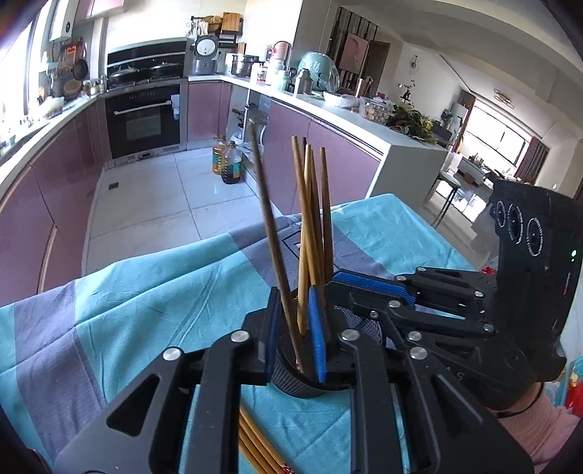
[INFO] the point at (400, 322) z-depth: 106 millimetres.
[INFO] farther from lens, the point at (131, 80) or the point at (312, 419): The point at (131, 80).
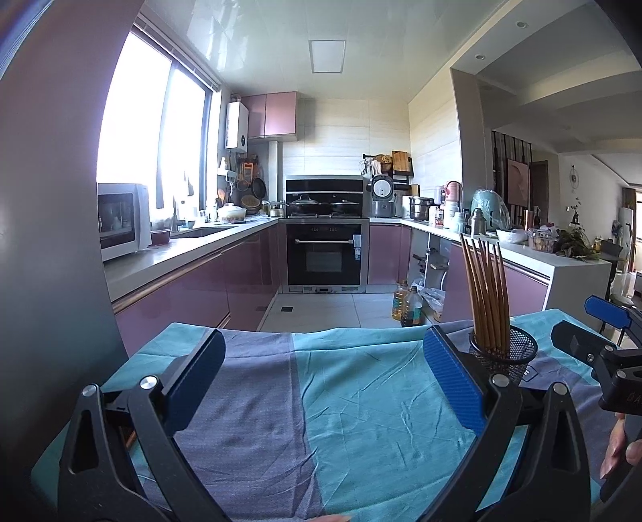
[INFO] the point at (233, 302) z-depth: 1233 millimetres.
[INFO] farther from lens, the point at (291, 454) or the point at (230, 59): The point at (230, 59).
